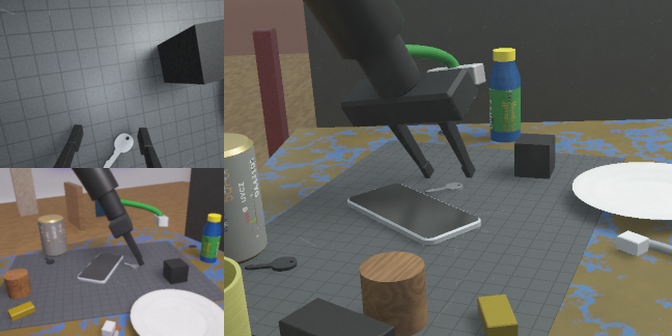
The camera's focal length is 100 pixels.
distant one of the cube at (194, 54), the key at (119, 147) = The key.
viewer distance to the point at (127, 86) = 10.6 centimetres.
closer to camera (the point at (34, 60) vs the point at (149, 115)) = The point at (34, 60).
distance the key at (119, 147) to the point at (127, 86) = 6.5 centimetres.
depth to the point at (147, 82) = 10.9 centimetres.
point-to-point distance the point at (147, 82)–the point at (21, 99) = 12.3 centimetres.
